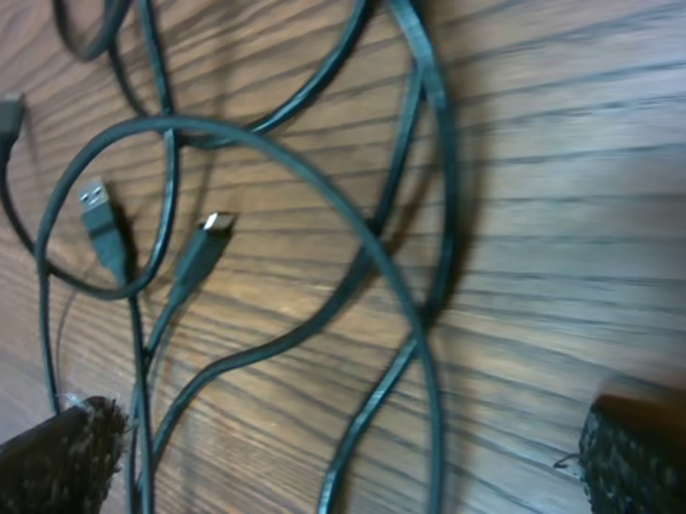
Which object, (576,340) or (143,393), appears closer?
(576,340)

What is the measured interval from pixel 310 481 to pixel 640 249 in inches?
4.51

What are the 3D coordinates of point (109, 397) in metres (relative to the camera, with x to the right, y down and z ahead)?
(-0.107, 0.065, 0.216)

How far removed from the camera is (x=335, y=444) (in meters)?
0.14

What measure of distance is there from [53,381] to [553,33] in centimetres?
27.3

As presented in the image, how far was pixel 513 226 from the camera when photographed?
0.341ft

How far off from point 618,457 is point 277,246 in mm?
104

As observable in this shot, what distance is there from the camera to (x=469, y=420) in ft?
0.37

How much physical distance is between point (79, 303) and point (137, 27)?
5.11 inches

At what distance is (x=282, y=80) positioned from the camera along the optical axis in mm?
143

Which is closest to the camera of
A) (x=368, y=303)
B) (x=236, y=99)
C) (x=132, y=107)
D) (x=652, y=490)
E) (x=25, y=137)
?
(x=652, y=490)

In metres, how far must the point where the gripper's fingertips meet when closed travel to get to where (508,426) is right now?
0.04

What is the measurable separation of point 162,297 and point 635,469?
16.5 centimetres

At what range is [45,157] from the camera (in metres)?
0.24

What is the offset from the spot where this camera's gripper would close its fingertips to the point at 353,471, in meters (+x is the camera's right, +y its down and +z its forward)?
(0.000, 0.028, 0.040)

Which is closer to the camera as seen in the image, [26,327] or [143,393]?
[143,393]

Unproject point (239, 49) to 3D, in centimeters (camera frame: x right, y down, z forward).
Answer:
(-3.4, -6.9, 15.3)

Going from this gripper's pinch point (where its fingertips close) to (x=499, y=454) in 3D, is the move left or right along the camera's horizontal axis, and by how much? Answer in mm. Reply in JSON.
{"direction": "right", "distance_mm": 34}

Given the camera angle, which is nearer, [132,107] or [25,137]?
[132,107]

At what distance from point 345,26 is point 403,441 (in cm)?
11.5

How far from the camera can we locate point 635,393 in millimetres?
92

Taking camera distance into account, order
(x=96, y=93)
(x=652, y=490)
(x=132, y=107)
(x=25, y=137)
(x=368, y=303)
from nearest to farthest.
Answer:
(x=652, y=490), (x=368, y=303), (x=132, y=107), (x=96, y=93), (x=25, y=137)

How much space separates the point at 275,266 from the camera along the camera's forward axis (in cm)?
14.9

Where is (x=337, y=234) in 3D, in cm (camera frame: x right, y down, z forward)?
(-0.1, -0.6, 13.4)

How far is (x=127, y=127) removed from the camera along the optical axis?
6.68 inches

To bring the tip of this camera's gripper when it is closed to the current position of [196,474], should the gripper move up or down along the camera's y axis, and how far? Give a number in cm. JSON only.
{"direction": "down", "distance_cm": 5.0}

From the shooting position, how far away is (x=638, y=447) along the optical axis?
7.6 centimetres
